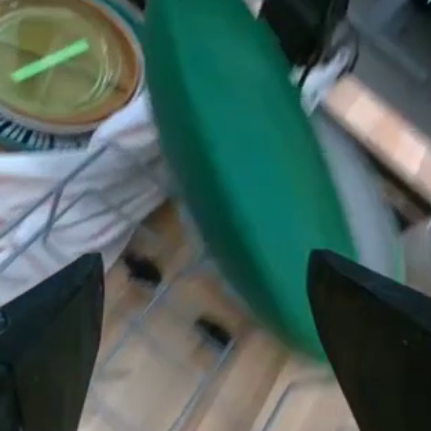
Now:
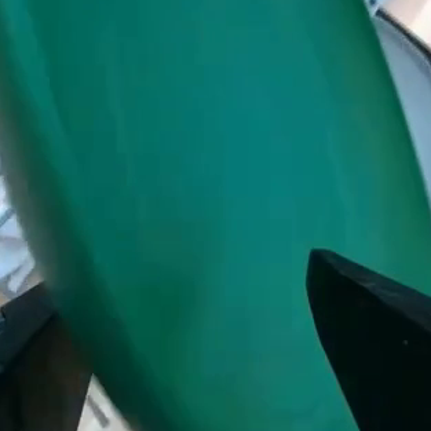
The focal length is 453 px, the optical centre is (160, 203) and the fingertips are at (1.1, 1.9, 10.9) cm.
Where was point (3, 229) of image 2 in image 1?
[7, 270]
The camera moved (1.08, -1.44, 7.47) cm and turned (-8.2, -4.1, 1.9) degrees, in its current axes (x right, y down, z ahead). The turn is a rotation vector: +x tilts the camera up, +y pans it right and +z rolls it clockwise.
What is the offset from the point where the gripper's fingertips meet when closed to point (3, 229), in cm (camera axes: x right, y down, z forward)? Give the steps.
Same point in image 1: (7, 270)
Lens distortion: small
With the camera's turn undone = (7, 270) rotated by (8.2, 4.1, -1.9) degrees = (45, 208)
Parallax in x = 45 − 3 = 42 px
Pixels from centre = 45 − 160 = -115 px
Depth = (focal length × move right − pixels from centre × move ahead) / parallax = (453 × 1.08 − (-115) × 7.47) / 42 = (489.24 − (-859.05)) / 42 = 1348.29 / 42 = 32.1 cm
Right of the camera = (x − centre x) × depth / focal length = (3 − 160) × 32.1 / 453 = -11.1 cm
Down from the camera = (y − centre y) × depth / focal length = (229 − 203) × 32.1 / 453 = 1.8 cm
Offset = (right, down, depth) − fingertips = (-11.1, 1.8, 32.1) − (1.1, 1.9, 10.9) = (-12.2, -0.1, 21.2) cm
Between the fingers? no
